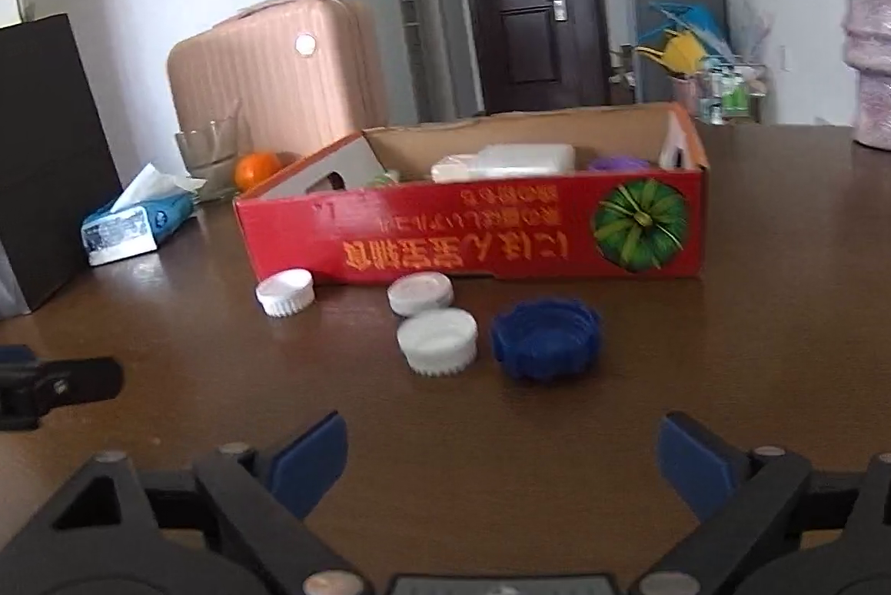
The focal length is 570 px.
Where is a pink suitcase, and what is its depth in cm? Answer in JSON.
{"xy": [295, 63], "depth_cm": 66.7}
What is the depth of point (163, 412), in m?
0.278
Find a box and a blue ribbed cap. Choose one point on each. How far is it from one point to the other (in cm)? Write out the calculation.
Box: pixel (317, 216), depth ~ 37.1 cm
Blue ribbed cap: pixel (547, 338), depth ~ 26.9 cm
Gap across the image ~ 16.3 cm
Depth gap = 37.1 - 26.9 = 10.2 cm
Total distance = sqrt(gap across the image**2 + depth gap**2) = sqrt(16.3**2 + 10.2**2) = 19.2 cm
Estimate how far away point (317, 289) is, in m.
0.398
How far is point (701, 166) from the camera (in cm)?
31.2
